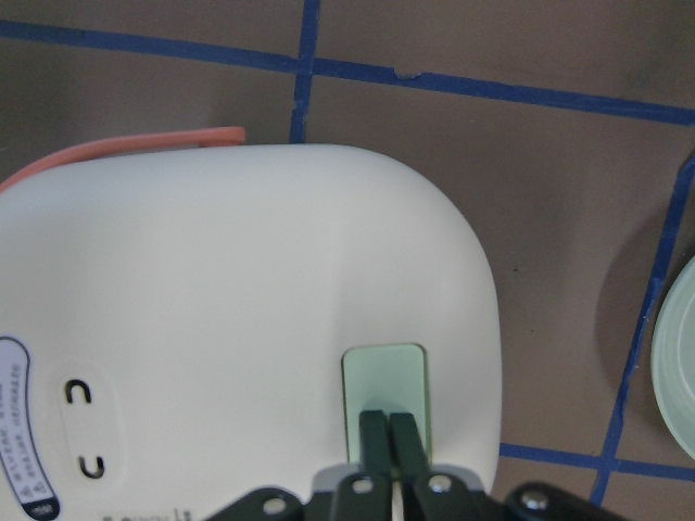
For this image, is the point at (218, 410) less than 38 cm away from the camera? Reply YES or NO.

YES

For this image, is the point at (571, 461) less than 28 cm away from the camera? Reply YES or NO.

NO

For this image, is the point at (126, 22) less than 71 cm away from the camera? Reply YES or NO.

YES

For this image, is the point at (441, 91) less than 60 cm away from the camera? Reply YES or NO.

YES

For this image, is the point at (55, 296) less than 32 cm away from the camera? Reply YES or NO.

YES

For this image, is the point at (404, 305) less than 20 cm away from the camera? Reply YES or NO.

YES

